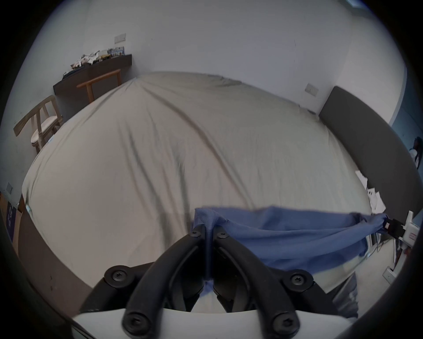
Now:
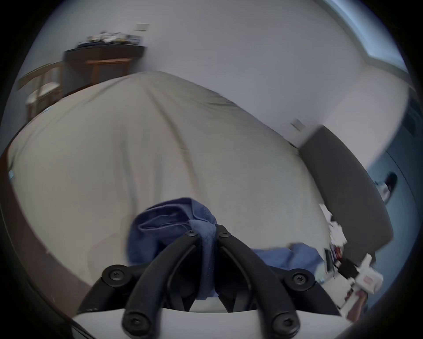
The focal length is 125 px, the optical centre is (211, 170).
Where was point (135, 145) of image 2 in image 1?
[146, 141]
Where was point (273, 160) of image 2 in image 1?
[297, 129]
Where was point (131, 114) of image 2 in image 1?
[136, 114]
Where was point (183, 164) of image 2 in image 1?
[205, 148]
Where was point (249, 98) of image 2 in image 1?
[254, 72]
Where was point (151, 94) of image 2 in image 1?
[153, 92]
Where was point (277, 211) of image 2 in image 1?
[317, 182]
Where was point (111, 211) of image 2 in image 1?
[130, 220]
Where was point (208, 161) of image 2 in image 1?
[232, 140]
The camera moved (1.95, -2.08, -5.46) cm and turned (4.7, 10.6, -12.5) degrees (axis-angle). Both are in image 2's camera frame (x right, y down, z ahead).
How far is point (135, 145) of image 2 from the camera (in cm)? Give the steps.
Match in image 1: (146, 141)
Lens distortion: too large to triangulate
Depth by eye ≈ 34.0 cm
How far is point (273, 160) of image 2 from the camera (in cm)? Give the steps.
Match in image 1: (297, 129)
Lens distortion: too large to triangulate
Depth by eye ≈ 74.5 cm
